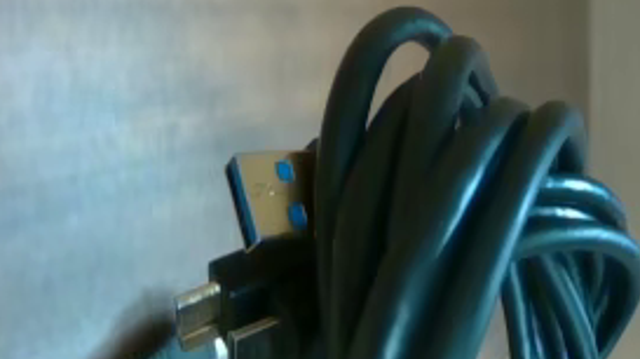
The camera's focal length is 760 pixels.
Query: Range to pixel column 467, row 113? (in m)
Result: ~0.100 meters
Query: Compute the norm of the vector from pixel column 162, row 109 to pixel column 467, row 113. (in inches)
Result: ~8.7 inches
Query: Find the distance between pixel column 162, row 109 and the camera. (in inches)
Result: ~12.0 inches
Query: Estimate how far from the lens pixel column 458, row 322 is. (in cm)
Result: ~8.1 centimeters
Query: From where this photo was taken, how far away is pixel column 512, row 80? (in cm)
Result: ~63.1 centimeters
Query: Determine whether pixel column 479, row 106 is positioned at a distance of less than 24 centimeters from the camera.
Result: Yes
